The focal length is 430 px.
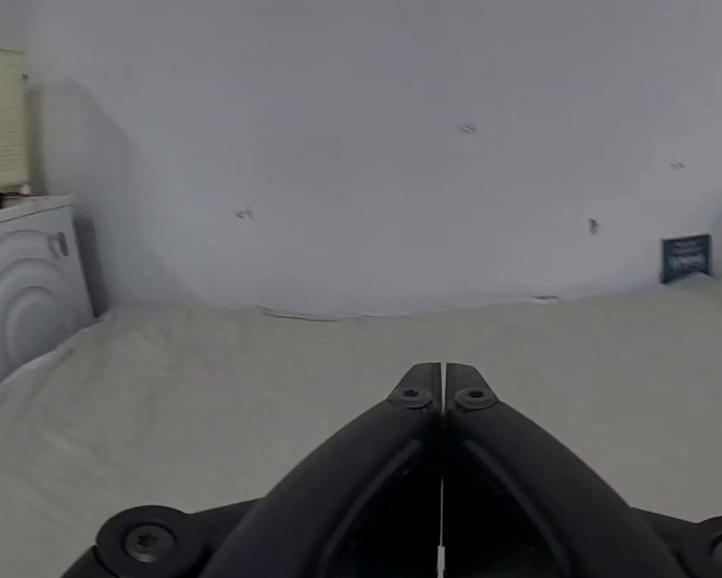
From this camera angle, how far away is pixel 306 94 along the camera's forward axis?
1082 millimetres

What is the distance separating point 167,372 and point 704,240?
1455 mm

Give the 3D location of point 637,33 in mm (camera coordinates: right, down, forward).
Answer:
(744, -671, 849)

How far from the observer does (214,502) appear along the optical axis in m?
0.536

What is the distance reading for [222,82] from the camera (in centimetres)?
111.6

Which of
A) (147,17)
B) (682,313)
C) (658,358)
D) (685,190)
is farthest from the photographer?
(147,17)

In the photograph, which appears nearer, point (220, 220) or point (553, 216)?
point (553, 216)

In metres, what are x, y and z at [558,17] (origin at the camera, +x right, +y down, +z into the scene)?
(0.508, -0.702, 0.883)

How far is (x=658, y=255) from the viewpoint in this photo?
104.7 cm

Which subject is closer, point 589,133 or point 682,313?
point 682,313

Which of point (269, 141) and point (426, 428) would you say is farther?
point (269, 141)

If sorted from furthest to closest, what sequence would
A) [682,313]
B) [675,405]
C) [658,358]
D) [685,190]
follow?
[685,190]
[682,313]
[658,358]
[675,405]

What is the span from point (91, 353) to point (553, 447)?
1.105 metres

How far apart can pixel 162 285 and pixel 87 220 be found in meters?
0.385

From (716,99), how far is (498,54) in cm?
69.2

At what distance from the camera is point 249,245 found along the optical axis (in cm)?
125.7

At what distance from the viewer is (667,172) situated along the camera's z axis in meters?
0.964

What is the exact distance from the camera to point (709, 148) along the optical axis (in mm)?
912

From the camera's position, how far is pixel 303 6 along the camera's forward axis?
999 mm

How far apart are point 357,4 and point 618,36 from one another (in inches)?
28.91

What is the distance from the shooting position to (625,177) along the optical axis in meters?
0.994

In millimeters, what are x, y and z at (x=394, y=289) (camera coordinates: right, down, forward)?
(93, 1, 1212)

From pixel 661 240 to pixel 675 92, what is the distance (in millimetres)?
440
